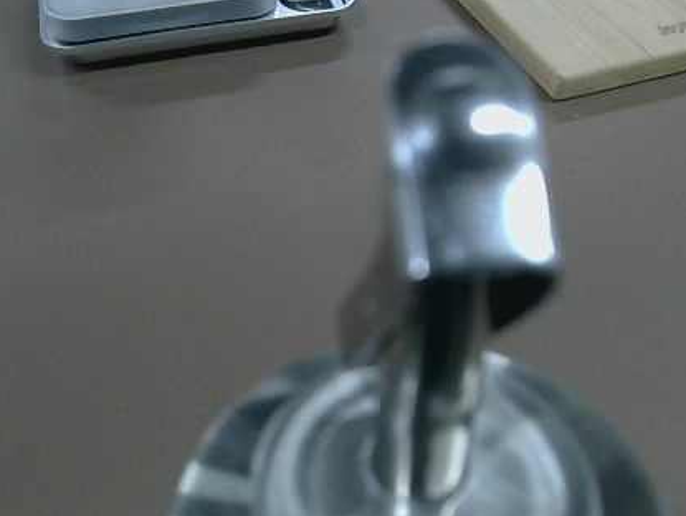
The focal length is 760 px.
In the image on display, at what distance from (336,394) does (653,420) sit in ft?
0.737

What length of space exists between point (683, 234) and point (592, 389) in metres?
0.115

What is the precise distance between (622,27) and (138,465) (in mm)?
398

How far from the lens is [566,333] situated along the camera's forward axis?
1.134 ft

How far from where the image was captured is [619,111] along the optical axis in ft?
1.512

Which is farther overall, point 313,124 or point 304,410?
point 313,124

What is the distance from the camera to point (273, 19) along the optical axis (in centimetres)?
49.0

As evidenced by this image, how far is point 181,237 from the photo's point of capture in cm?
38.4

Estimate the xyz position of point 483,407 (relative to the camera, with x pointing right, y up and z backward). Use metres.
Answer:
(0.024, -0.026, -0.133)

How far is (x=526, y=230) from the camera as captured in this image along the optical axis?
91 mm

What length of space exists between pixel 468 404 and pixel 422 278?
1.21 inches

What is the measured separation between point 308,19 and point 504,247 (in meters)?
0.439

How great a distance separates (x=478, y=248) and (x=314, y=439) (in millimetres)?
56

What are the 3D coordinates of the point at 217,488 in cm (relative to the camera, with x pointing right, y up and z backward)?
(-2.3, -4.1, -13.6)

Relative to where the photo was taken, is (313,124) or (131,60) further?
(131,60)

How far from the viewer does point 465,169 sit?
0.093m

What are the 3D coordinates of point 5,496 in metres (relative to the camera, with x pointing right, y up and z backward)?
(-0.129, -0.092, -0.286)

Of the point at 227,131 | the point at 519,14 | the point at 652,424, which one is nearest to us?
the point at 652,424

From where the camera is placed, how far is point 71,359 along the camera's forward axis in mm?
331

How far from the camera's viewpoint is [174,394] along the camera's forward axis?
319mm

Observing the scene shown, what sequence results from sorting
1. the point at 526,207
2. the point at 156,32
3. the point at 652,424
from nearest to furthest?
the point at 526,207 → the point at 652,424 → the point at 156,32

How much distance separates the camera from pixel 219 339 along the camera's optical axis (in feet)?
1.114

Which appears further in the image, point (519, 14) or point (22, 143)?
point (519, 14)
